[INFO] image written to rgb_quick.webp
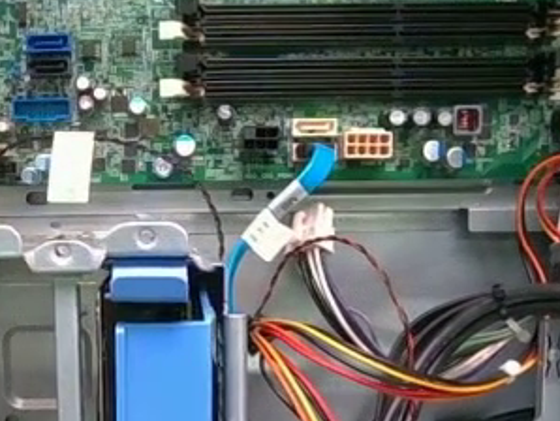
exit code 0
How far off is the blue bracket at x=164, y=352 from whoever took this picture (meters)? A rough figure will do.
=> 0.16
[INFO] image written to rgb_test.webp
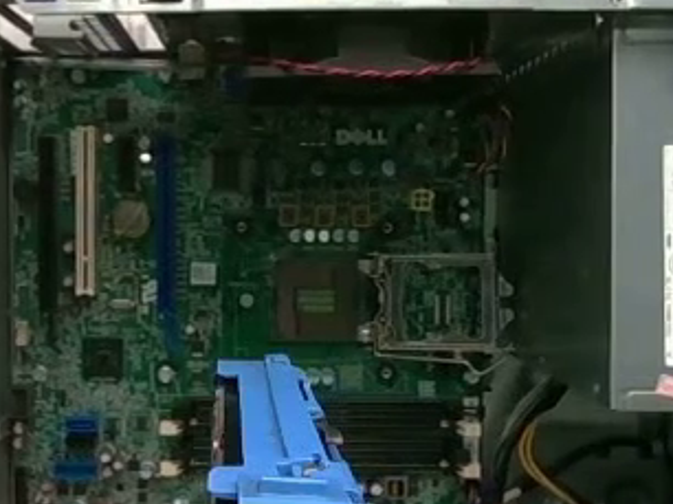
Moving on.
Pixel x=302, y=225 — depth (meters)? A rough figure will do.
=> 0.45
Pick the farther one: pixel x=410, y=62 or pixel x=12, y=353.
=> pixel x=12, y=353
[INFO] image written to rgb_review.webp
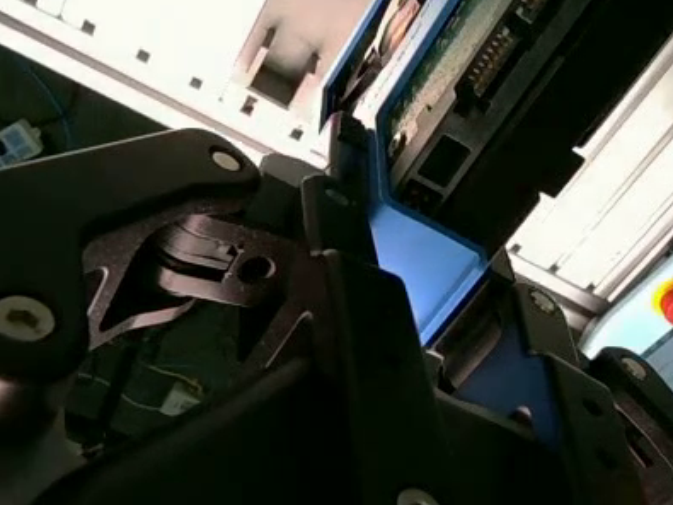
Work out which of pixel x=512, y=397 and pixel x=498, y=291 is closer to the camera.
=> pixel x=512, y=397
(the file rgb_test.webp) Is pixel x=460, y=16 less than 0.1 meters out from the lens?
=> No.
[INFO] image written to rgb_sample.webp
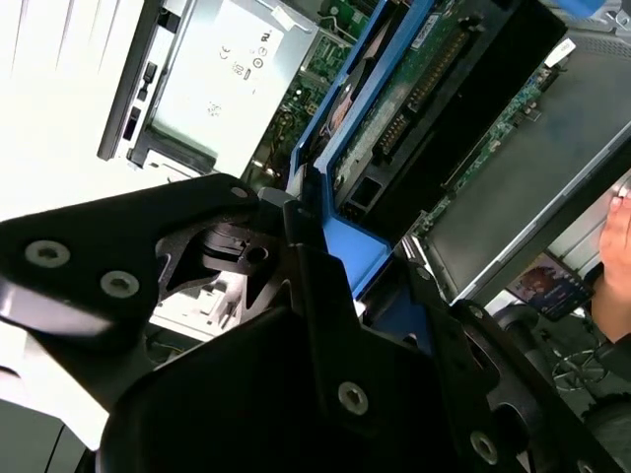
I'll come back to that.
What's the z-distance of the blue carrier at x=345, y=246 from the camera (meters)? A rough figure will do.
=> 0.13
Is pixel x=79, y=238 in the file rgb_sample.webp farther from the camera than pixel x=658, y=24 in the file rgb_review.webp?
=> No.
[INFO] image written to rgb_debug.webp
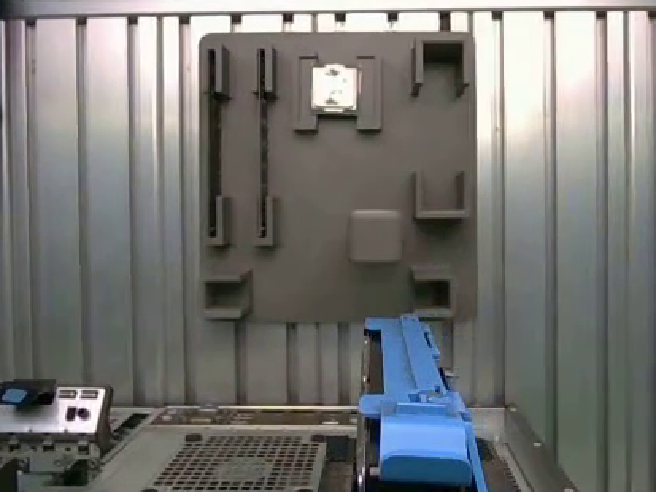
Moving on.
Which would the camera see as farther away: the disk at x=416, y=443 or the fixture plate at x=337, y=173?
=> fixture plate
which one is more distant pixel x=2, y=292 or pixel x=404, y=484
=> pixel x=2, y=292
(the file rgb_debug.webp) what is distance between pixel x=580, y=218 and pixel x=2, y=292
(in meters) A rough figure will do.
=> 0.45
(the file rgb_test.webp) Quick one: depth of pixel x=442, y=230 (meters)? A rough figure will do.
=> 0.46
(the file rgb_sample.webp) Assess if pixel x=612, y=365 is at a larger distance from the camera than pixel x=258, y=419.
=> Yes.
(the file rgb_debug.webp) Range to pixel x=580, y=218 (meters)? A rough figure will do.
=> 0.47
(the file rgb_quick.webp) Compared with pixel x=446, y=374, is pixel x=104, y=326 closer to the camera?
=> Yes.
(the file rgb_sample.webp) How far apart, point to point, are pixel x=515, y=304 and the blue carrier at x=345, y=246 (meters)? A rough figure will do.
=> 0.58
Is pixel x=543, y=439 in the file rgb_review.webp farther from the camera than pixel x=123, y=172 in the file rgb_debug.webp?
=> No.
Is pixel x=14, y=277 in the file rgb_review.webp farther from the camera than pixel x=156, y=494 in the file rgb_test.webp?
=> No.
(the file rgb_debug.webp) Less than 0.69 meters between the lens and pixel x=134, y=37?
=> Yes.
